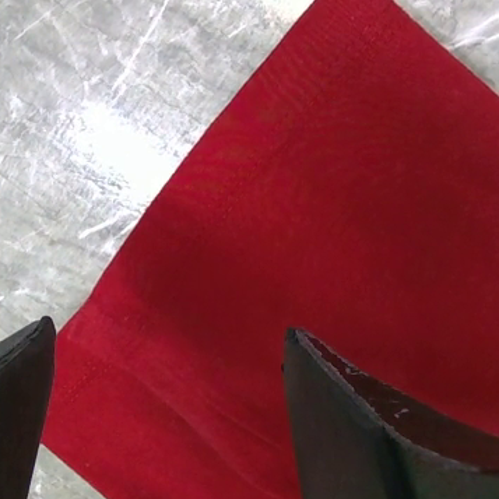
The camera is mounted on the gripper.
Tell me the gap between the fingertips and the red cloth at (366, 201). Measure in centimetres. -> 8.6 cm
